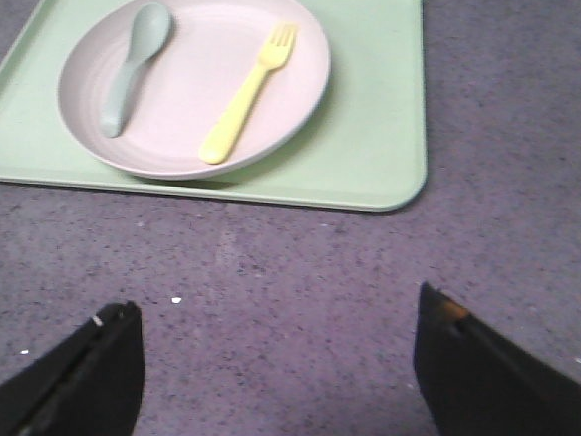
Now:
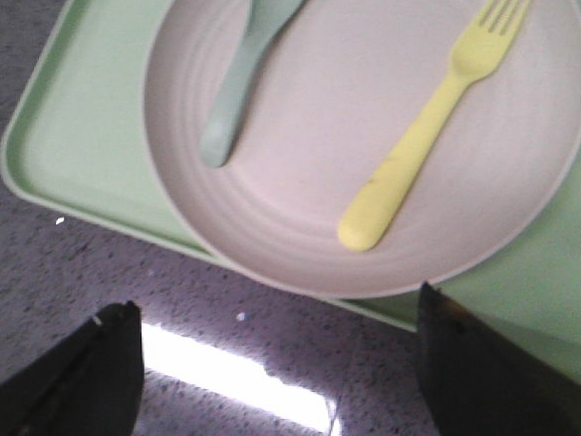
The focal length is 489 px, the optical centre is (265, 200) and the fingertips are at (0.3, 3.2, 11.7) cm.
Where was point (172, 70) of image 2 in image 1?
[77, 85]
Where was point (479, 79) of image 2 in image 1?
[276, 67]
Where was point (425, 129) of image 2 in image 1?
[247, 92]
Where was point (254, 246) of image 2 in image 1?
[145, 174]
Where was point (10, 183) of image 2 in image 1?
out of view
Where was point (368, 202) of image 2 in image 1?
[216, 134]
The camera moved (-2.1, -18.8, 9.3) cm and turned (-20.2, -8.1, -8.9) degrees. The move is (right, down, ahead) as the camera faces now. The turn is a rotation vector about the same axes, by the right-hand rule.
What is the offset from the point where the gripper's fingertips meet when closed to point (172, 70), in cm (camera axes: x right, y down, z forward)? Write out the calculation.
Same point in image 1: (77, 85)
Lens distortion: small
Without the rotation = (77, 85) rotated by (20.2, 8.1, 8.9) degrees = (165, -140)
Parallax in y = -140 − 70 = -210 px
Pixels from centre = -140 − 200 = -340 px
Depth = (focal length × move down − pixels from centre × move ahead) / parallax = (489 × (-18.8) − (-340) × 9.3) / (-210) = (-9193.2 − (-3162)) / (-210) = -6031.2 / (-210) = 28.7 cm
Right of the camera = (x − centre x) × depth / focal length = (172 − 265) × 28.7 / 489 = -5.5 cm
Down from the camera = (y − centre y) × depth / focal length = (70 − 200) × 28.7 / 489 = -7.6 cm
From the fingertips = (right, down, depth) − fingertips = (-5.5, -7.6, 28.7) − (0.3, 3.2, 11.7) = (-5.8, -10.8, 17.0) cm
Between the fingers? no
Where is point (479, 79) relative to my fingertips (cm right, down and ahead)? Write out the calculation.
Same point in image 1: (276, 67)
Lens distortion: small
Without the rotation = (276, 67) rotated by (20.2, 8.1, 8.9) degrees = (395, -142)
Parallax in y = -142 − 79 = -221 px
Pixels from centre = -142 − 200 = -342 px
Depth = (focal length × move down − pixels from centre × move ahead) / parallax = (489 × (-18.8) − (-342) × 9.3) / (-221) = (-9193.2 − (-3180.6)) / (-221) = -6012.6 / (-221) = 27.2 cm
Right of the camera = (x − centre x) × depth / focal length = (479 − 265) × 27.2 / 489 = 11.9 cm
Down from the camera = (y − centre y) × depth / focal length = (79 − 200) × 27.2 / 489 = -6.7 cm
From the fingertips = (right, down, depth) − fingertips = (11.9, -6.7, 27.2) − (0.3, 3.2, 11.7) = (11.6, -9.9, 15.5) cm
Between the fingers? no
